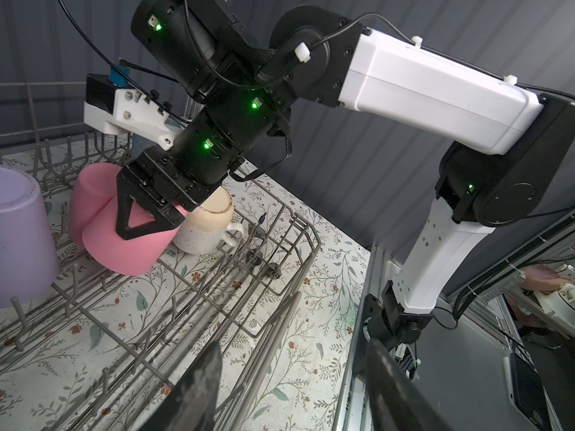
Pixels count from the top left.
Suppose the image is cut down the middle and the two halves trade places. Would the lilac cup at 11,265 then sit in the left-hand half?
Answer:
no
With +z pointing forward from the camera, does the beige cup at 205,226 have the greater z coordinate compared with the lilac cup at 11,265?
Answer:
yes
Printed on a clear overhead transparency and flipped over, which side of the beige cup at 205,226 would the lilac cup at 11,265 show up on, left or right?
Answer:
right
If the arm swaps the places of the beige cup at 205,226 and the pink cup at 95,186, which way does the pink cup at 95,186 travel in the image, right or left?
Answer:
right
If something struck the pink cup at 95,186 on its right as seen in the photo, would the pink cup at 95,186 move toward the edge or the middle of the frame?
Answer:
the edge
